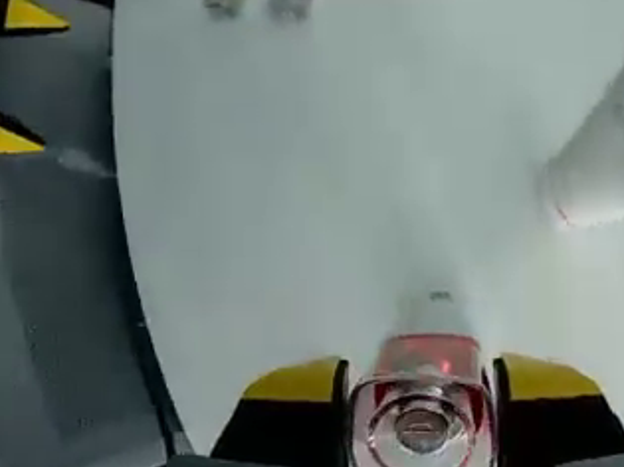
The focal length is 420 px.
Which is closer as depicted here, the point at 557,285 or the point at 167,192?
the point at 557,285

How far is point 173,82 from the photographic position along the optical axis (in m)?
0.335

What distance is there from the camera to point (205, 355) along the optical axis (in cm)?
31.1

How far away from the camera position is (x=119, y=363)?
12.69 inches

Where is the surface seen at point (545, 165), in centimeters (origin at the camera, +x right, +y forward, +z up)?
(14.8, 23.6, 4.2)

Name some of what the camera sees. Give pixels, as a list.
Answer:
- cap (420,424)
- grey chair (24,305)

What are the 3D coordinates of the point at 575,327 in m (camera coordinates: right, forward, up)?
(0.163, 0.225, -0.066)

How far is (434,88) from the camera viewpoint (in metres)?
0.262

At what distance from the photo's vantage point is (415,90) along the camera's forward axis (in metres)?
0.267

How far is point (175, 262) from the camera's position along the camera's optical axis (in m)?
0.323

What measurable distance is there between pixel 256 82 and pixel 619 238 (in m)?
0.284

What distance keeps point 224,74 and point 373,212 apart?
6.53 inches

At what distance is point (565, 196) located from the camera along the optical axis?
0.183 metres

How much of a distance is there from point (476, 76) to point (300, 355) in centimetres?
22.8

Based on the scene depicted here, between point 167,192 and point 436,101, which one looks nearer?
point 436,101

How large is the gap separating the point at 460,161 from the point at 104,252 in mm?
308

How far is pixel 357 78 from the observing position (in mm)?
280

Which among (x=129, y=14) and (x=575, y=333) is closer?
(x=575, y=333)
